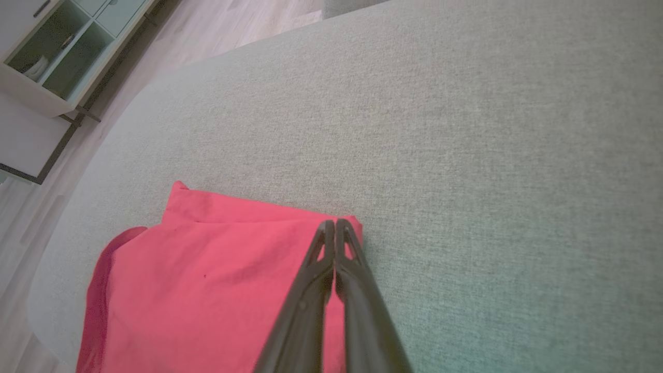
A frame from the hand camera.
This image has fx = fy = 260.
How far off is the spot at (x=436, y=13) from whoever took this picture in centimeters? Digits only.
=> 23.0
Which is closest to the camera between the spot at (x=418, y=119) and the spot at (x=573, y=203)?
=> spot at (x=573, y=203)
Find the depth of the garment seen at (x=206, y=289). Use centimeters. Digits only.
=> 16.7
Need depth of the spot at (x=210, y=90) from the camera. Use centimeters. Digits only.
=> 34.1
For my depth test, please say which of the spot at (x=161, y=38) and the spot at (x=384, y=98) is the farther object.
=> spot at (x=161, y=38)
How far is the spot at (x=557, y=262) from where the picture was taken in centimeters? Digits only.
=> 12.1
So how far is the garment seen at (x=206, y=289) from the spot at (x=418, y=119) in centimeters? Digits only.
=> 18.7
